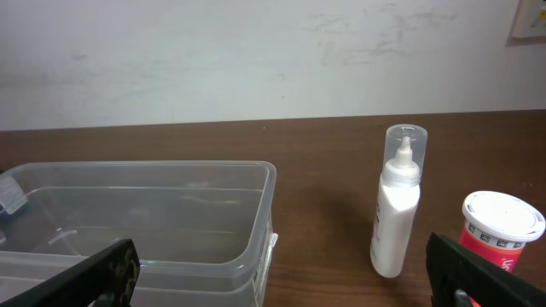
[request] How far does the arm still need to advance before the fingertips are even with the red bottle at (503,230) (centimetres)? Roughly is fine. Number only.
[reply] 7
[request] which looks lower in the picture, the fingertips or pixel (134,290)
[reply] pixel (134,290)
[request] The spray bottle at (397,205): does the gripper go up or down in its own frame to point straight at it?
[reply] down
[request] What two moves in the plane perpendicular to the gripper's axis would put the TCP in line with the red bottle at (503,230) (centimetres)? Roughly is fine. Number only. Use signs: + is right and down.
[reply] 15, 5
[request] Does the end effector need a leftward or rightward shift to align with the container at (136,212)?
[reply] left
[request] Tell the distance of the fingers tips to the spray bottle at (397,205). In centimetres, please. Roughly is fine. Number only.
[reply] 16
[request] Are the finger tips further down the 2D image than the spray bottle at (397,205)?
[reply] yes
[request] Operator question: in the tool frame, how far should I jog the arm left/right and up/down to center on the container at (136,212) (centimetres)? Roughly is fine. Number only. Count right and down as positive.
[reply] -16, 13
